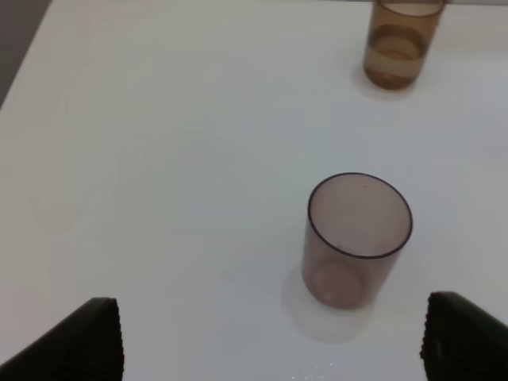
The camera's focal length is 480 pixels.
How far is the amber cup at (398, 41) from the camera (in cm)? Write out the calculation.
Real size ~ 6.0 cm
Edges: (367, 36), (428, 47)
Size in the image = sqrt((428 - 367)**2 + (47 - 36)**2) = 62 px
Depth = focal length * real size / size in the image = 480 * 6.0 / 62 = 46.5 cm
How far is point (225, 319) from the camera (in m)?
0.349
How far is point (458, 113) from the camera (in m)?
0.494
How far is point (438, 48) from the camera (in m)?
0.564
